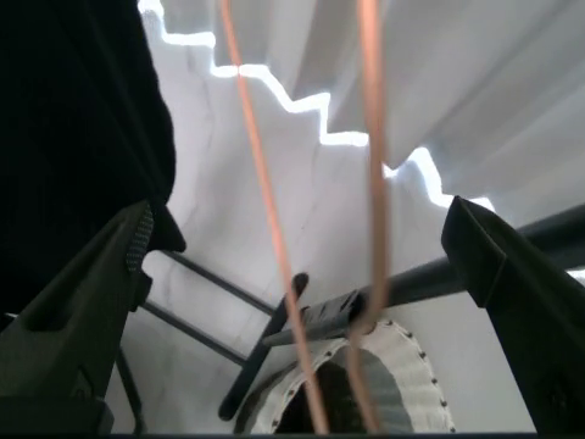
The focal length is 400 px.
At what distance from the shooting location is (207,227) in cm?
109.4

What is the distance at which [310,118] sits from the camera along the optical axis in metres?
1.229

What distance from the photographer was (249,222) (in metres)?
1.137

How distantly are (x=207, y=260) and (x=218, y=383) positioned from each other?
0.320 meters

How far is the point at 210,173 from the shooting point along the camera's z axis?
1134 millimetres

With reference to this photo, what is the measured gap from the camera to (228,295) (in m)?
1.052

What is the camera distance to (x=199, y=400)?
98.5 centimetres

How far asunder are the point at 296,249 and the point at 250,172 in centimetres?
26.8

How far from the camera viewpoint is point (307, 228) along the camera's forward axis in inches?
46.51

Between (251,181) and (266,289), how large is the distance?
32.4 cm

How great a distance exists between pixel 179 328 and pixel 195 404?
193 mm

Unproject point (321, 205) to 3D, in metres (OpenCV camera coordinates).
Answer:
(0.084, -0.042, 1.205)

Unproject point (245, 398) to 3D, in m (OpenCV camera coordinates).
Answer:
(-0.120, 0.454, 0.993)

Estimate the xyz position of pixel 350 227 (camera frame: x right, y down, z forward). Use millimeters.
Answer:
(172, 24, 1205)

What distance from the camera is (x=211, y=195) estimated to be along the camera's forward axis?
1.117 meters

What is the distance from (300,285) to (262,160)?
0.390 m

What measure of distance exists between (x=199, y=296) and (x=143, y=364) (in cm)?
21.8

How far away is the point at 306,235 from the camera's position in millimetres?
1175
